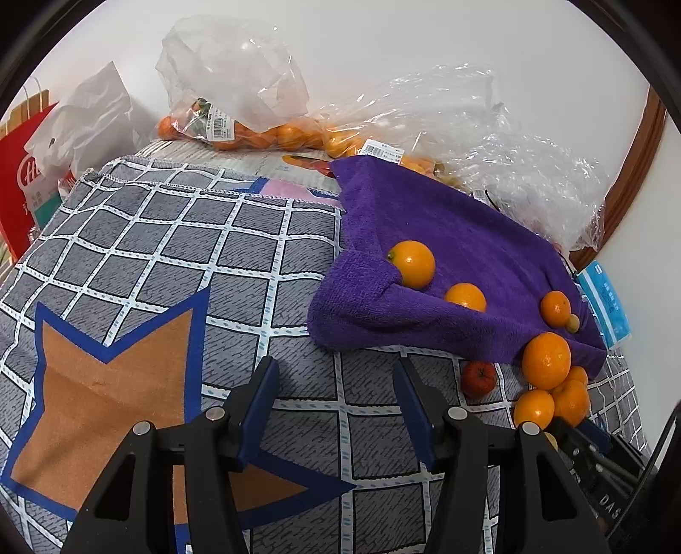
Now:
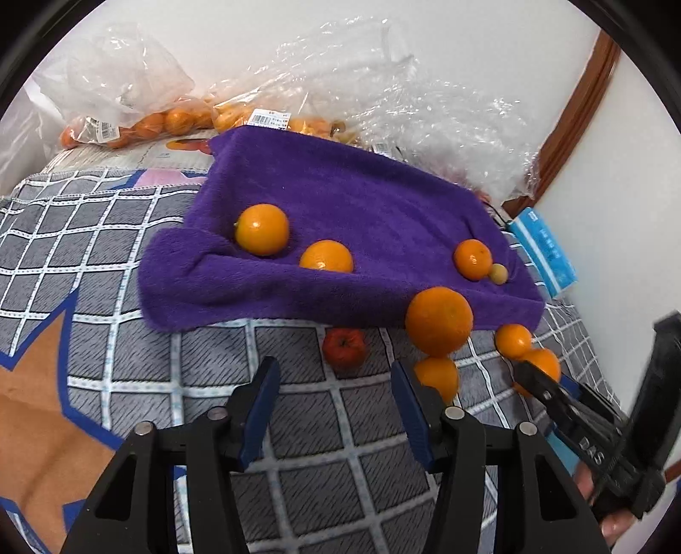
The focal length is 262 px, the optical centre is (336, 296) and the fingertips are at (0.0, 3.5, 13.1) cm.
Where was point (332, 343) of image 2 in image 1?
[473, 374]
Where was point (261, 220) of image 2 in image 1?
[415, 256]
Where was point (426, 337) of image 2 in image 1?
[540, 375]
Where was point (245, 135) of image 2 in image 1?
[373, 167]
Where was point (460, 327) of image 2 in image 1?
[565, 369]
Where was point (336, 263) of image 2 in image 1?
[475, 304]
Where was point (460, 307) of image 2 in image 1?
[565, 351]
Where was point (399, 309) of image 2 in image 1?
[517, 349]
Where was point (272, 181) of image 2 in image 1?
[397, 216]
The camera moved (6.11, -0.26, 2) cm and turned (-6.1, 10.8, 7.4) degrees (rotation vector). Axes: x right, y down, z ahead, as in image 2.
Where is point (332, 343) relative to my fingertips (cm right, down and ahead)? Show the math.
Same point in image 1: (473, 374)
Lens distortion: too large to triangulate
Estimated depth ≈ 13.3 cm
Right of the camera = (x - centre x) · depth / focal length = (332 - 336) · 13.3 / 262 = -0.2 cm
Down from the camera = (y - centre y) · depth / focal length = (343 - 296) · 13.3 / 262 = 2.4 cm
Offset = (right, down, depth) - fingertips = (-0.2, 2.4, 13.3) - (0.0, 3.5, 13.1) = (-0.2, -1.1, 0.2) cm
Between the fingers? maybe
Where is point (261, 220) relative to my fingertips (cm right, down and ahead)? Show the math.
Same point in image 1: (415, 256)
Lens distortion: too large to triangulate
Estimated depth ≈ 14.8 cm
Right of the camera ≈ -4.5 cm
Down from the camera ≈ -4.5 cm
Offset = (right, down, depth) - fingertips = (-4.5, -4.5, 14.8) - (0.0, 3.5, 13.1) = (-4.5, -8.0, 1.7) cm
Between the fingers? no
